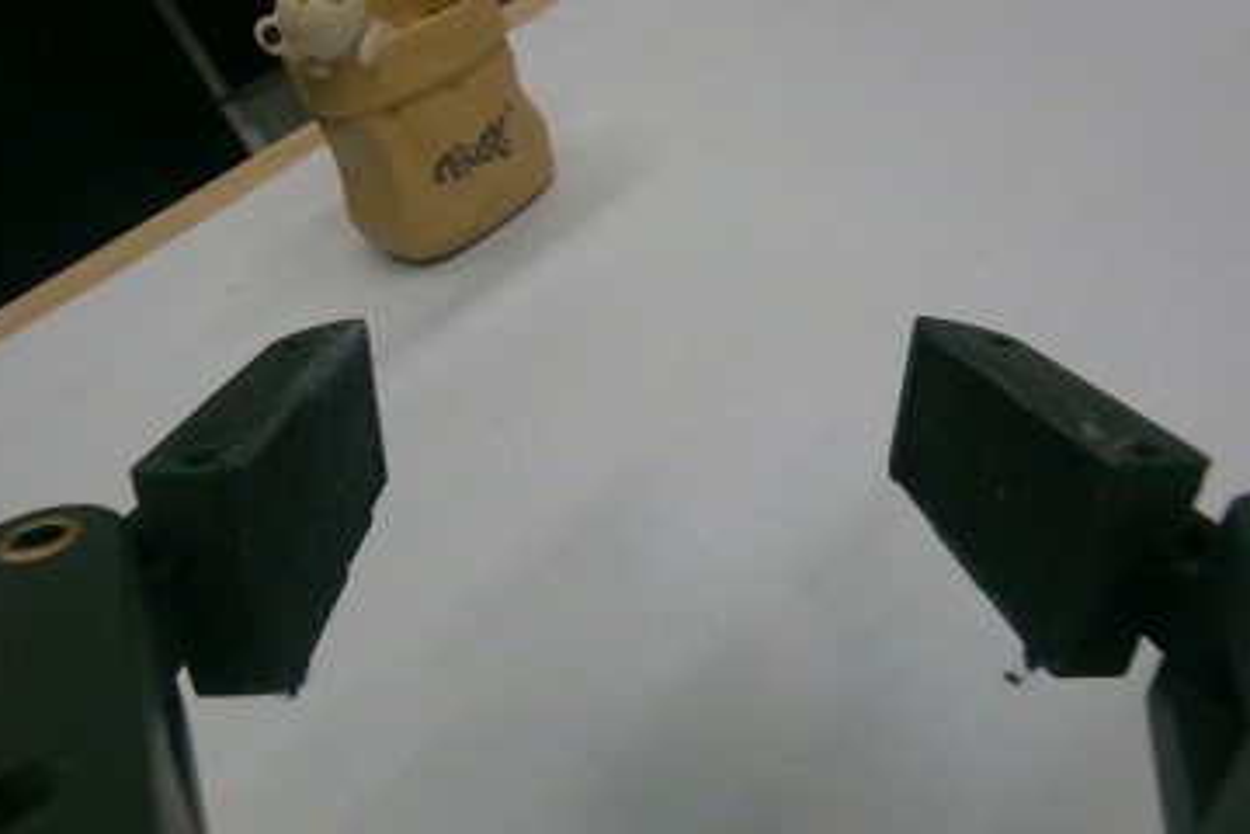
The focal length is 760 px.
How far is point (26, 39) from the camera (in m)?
1.241
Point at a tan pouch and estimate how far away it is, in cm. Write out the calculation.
Location: (428, 119)
Edges: (337, 160), (519, 82)
Apparent size = √((519 - 337)² + (160 - 82)²) = 198 px
Physical size ≈ 7.2 cm
Depth = focal length · physical size / apparent size = 760 · 7.2 / 198 = 27.6 cm
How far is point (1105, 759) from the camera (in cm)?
12.8
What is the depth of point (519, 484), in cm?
20.5
